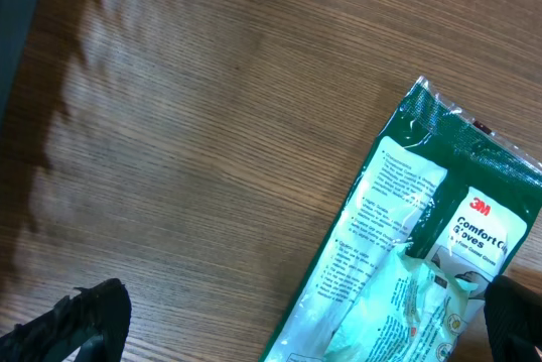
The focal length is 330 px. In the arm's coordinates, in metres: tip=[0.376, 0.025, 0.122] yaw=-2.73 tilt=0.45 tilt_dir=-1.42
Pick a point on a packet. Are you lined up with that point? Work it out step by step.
Packet: pixel (447, 194)
Where the gripper would land: (289, 224)
Offset right in the picture ≈ 0.110 m
Offset up in the picture ≈ 0.022 m
Picture right, in the arm's axes = (cos(yaw), sin(yaw)) = (cos(-2.73), sin(-2.73)) = (-0.916, -0.400)
Picture up, in the arm's axes = (-sin(yaw), cos(yaw)) = (0.400, -0.916)
Move = offset right * picture right + offset up * picture up = 0.110 * (-0.916, -0.400) + 0.022 * (0.400, -0.916) = (-0.092, -0.064) m
Target = tip + move = (0.376, 0.025) + (-0.092, -0.064) = (0.284, -0.039) m
Distance to move = sqrt((-0.092)^2 + (-0.064)^2) = 0.112 m
Lined up (within 0.02 m)? 0.112 >= 0.02, so no
